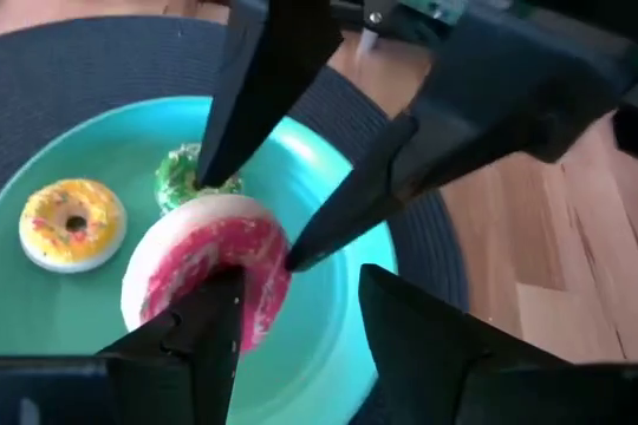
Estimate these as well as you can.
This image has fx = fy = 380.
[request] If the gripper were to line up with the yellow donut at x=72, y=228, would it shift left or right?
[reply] left
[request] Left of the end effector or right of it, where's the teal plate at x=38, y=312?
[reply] left
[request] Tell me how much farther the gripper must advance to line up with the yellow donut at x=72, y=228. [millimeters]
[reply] 79
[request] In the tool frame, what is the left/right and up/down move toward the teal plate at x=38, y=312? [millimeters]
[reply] left 122 and down 49
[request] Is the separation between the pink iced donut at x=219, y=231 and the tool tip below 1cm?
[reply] No.
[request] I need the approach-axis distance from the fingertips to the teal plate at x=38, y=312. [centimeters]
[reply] 5.6
